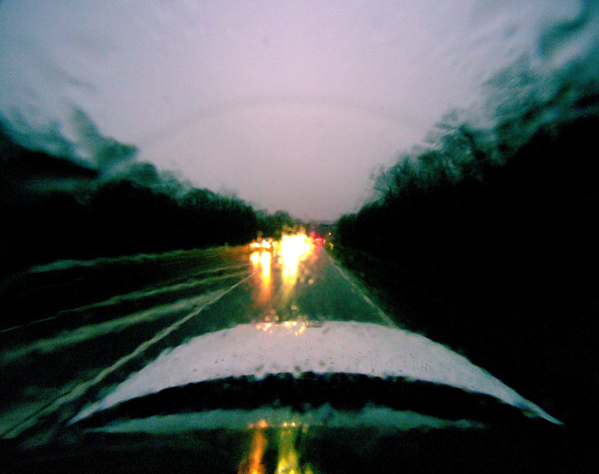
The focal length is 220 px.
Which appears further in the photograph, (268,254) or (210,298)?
(268,254)

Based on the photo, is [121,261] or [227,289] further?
[121,261]

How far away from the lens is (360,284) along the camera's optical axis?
7.18 m

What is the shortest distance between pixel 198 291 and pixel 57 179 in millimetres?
18854

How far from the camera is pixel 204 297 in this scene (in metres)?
5.90

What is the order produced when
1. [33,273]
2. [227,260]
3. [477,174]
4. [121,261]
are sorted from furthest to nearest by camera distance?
[227,260], [121,261], [33,273], [477,174]

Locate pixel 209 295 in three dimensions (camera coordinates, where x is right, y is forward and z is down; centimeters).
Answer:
(-256, 611, 160)

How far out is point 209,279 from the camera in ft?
27.6

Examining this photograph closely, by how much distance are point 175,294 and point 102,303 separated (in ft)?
5.20

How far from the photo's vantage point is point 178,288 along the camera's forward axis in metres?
7.19

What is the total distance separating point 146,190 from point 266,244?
13.4 m

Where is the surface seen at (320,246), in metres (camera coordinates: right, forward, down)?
(2.75, 37.57, 1.72)

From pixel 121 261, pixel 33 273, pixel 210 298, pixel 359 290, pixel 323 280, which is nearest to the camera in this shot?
pixel 210 298

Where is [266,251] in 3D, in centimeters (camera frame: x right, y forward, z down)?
(-461, 2762, 188)

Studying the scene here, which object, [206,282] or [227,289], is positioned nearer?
[227,289]

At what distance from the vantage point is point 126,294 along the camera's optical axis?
628cm

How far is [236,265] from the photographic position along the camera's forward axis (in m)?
12.3

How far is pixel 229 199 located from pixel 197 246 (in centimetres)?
1641

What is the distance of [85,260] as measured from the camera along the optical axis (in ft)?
53.9

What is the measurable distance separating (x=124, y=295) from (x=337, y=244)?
21.7 m

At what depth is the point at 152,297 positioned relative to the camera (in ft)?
21.0

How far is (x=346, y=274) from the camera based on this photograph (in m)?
9.08

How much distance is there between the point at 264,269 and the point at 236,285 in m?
3.94
